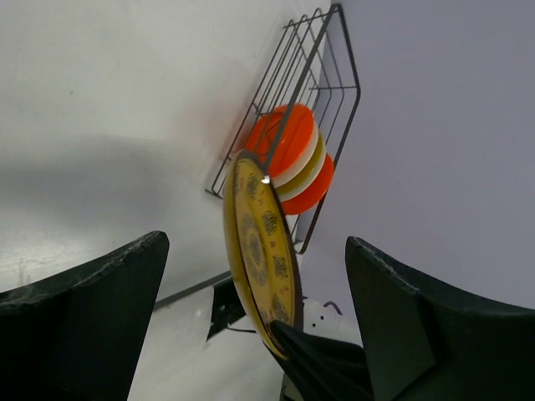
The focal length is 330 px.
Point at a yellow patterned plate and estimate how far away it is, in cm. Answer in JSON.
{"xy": [262, 261], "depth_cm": 27.1}
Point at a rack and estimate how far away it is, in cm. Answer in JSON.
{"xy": [303, 73], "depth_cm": 51.8}
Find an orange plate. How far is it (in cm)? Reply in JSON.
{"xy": [298, 205], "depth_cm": 59.6}
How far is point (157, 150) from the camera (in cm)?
43.1
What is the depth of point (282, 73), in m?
0.659
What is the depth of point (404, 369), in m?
0.083
